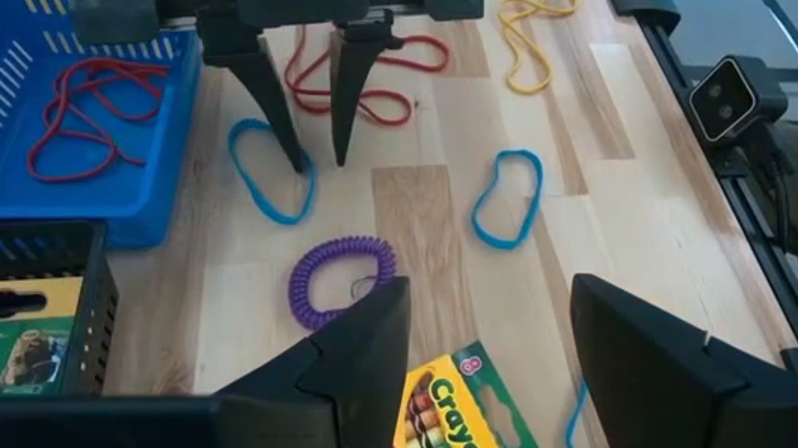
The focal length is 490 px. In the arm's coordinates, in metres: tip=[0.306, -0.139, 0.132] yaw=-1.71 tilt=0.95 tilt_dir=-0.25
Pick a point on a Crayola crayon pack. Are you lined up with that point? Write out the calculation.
Crayola crayon pack: at (457, 418)
Spot straight below the gripper: (433, 418)
Offset right in the image ≈ 0.011 m
Offset up in the image ≈ 0.001 m
Image right, in the arm's axes = (cos(yaw), sin(yaw)) = (cos(-1.71), sin(-1.71)) = (-0.139, -0.990)
Image up, in the arm's axes = (-sin(yaw), cos(yaw)) = (0.990, -0.139)
Move = offset right · image right + offset up · image up = 0.011 · (-0.139, -0.990) + 0.001 · (0.990, -0.139) = (-0.001, -0.011) m
New position = tip + move = (0.306, -0.139) + (-0.001, -0.011) = (0.305, -0.150) m
Distance to move = √((-0.001)² + (-0.011)²) = 0.011 m
Lined up (within 0.02 m)? 0.011 < 0.02, so yes
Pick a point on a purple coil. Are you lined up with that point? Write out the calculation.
Purple coil: at (341, 281)
Spot straight below the gripper: (433, 418)
Offset right in the image ≈ -0.049 m
Offset up in the image ≈ 0.066 m
Image right, in the arm's axes = (cos(yaw), sin(yaw)) = (cos(-1.71), sin(-1.71)) = (-0.139, -0.990)
Image up, in the arm's axes = (-sin(yaw), cos(yaw)) = (0.990, -0.139)
Move = offset right · image right + offset up · image up = -0.049 · (-0.139, -0.990) + 0.066 · (0.990, -0.139) = (0.072, 0.039) m
New position = tip + move = (0.306, -0.139) + (0.072, 0.039) = (0.378, -0.100) m
Distance to move = √(0.072² + 0.039²) = 0.082 m
Lined up (within 0.02 m)? 0.082 ≥ 0.02, so no
